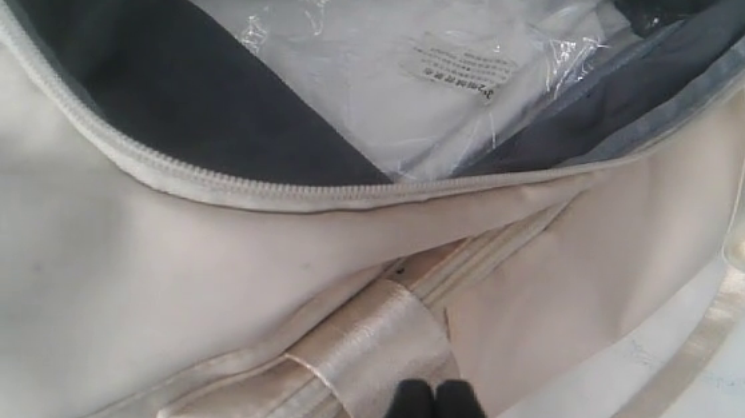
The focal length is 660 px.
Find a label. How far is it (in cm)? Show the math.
Location: (455, 66)
Edges: (413, 48), (506, 82)
Apparent span = √((506 - 413)² + (82 - 48)²) = 99 px
True span ≈ 5.4 cm
Depth = focal length × true span / apparent span = 660 × 5.4 / 99 = 36.0 cm
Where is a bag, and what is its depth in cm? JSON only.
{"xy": [227, 289], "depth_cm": 14.7}
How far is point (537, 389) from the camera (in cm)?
31.7
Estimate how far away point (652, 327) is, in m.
0.358
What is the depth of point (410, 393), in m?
0.108
